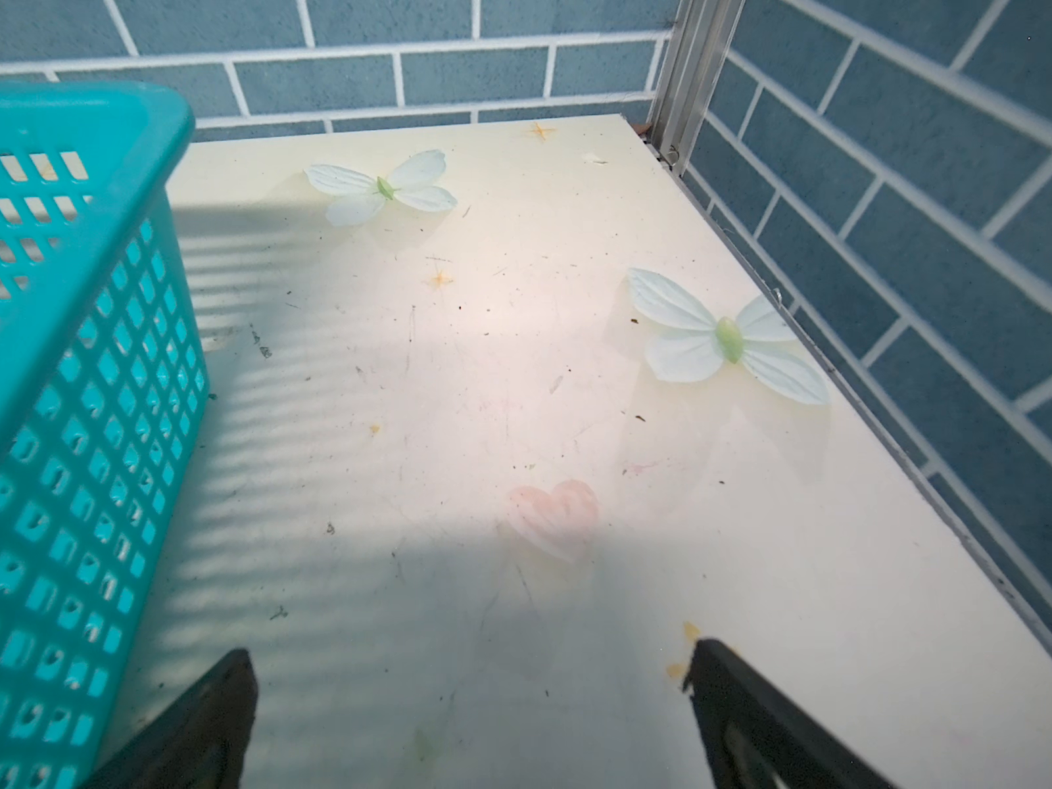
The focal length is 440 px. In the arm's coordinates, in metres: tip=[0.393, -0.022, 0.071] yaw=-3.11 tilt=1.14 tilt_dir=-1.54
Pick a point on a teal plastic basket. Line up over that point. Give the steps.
Teal plastic basket: pixel (16, 371)
Spot straight below the gripper: (466, 703)
Gap right in the image ~ -0.080 m
Gap up in the image ~ 0.034 m
Image right, in the arm's axes = (cos(yaw), sin(yaw)) = (cos(-3.11), sin(-3.11)) = (-1.000, -0.032)
Image up, in the arm's axes = (-sin(yaw), cos(yaw)) = (0.032, -1.000)
Move = gap right * image right + gap up * image up = -0.080 * (-1.000, -0.032) + 0.034 * (0.032, -1.000) = (0.081, -0.031) m
Goal = tip + move = (0.393, -0.022) + (0.081, -0.031) = (0.474, -0.053) m
Distance to move = sqrt(0.081**2 + (-0.031)**2) = 0.087 m
Lined up before the move (within 0.02 m)? 0.087 >= 0.02, so no
